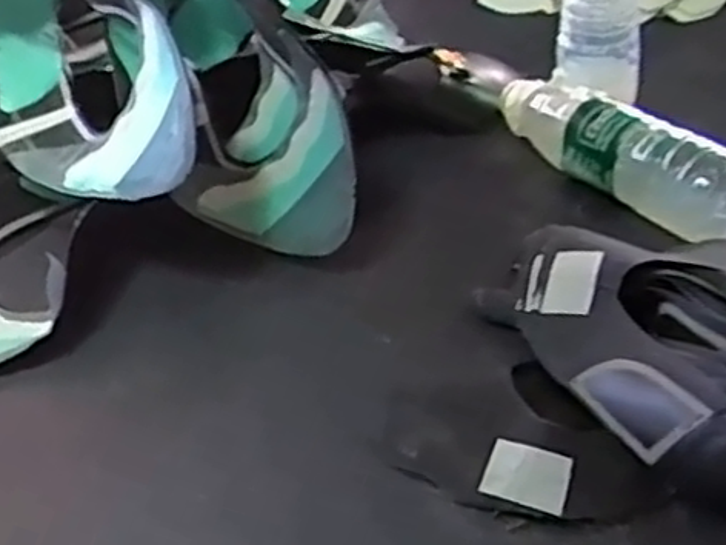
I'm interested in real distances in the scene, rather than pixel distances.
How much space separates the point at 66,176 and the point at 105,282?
8.9cm

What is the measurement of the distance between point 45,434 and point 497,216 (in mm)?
352

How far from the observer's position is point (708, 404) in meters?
0.484

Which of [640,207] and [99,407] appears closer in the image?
[99,407]

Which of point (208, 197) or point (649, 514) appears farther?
point (208, 197)

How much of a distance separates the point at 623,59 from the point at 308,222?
0.299 meters

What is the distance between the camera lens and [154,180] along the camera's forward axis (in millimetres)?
639

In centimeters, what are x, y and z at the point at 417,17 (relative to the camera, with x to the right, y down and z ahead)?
(5.9, -27.5, 102.9)

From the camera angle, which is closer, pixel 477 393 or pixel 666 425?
pixel 666 425

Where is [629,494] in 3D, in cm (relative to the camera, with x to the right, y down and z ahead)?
(13.9, 11.6, 50.0)

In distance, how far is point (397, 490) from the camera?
0.516 metres

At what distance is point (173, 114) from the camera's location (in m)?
0.637

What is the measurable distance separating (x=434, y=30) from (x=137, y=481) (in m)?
0.652

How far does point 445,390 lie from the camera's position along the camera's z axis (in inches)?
22.18

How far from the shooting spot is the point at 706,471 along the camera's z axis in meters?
0.480

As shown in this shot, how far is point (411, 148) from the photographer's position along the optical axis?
78.9 cm

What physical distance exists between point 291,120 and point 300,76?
0.041 m

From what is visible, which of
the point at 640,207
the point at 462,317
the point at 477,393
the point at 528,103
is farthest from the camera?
the point at 528,103

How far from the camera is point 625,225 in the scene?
68.9 cm

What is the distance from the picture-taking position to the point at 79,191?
2.212 feet

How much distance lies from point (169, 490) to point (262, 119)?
1.022ft

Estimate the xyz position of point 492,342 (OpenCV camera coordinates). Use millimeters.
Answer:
(80, 43, 592)

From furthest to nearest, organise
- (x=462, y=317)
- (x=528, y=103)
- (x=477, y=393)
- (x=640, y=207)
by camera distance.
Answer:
(x=528, y=103) → (x=640, y=207) → (x=462, y=317) → (x=477, y=393)
